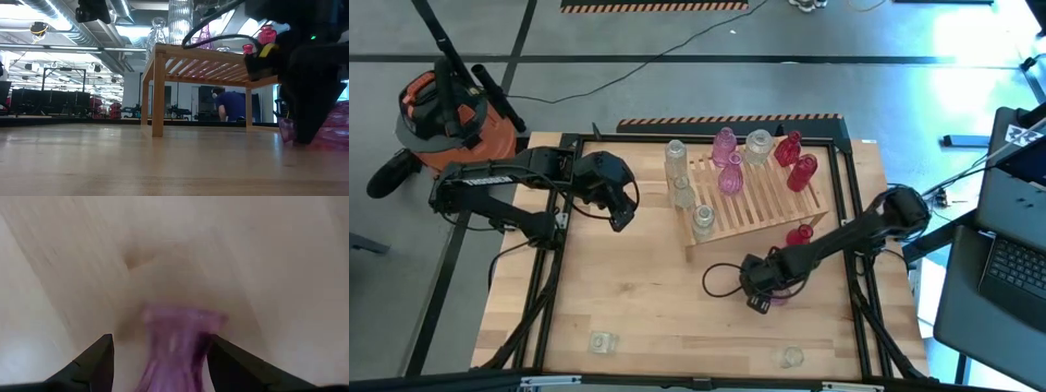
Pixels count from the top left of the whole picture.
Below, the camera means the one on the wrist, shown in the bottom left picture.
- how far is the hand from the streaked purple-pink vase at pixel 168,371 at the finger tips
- 18 millimeters.
